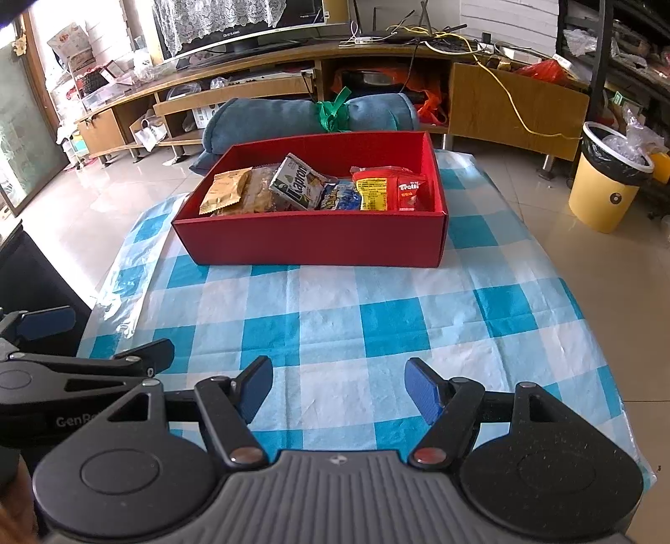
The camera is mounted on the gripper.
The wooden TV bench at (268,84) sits 79.7 centimeters from the camera.
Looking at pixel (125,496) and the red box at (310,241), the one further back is the red box at (310,241).
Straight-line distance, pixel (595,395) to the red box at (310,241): 31.5 centimeters.
